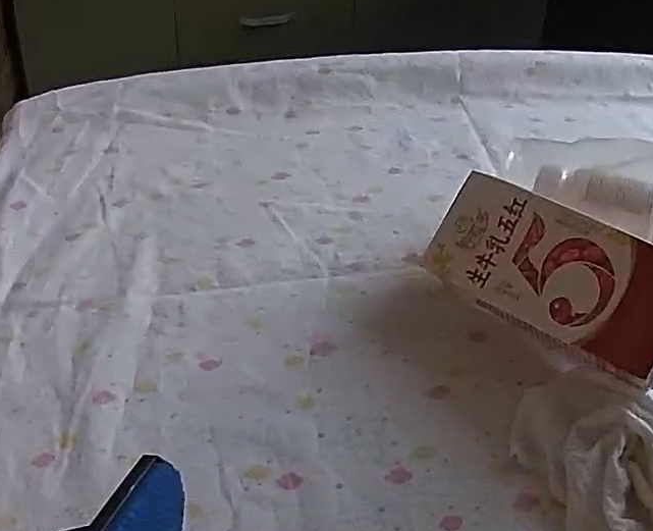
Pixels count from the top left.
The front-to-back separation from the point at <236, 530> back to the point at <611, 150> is 3.4 inches.
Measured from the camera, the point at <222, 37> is 59.0 inches away.
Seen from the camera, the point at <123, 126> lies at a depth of 16.3 inches.
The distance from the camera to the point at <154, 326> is 11.2 inches.
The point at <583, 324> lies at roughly 9.0 inches from the camera.
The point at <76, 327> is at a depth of 11.2 inches.
